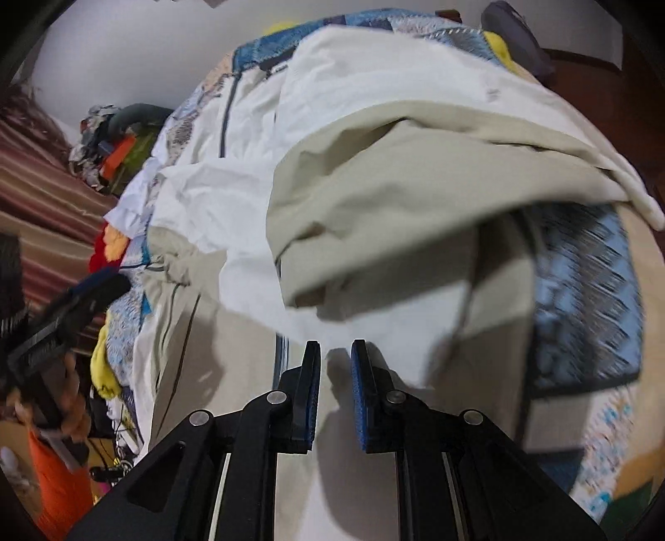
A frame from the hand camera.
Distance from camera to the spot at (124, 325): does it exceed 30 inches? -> No
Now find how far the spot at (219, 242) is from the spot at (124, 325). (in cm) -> 33.5
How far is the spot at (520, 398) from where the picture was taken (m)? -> 0.088
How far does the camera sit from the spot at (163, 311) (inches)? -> 14.4
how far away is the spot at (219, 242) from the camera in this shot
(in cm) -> 25.7
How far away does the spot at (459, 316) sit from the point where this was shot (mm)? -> 106
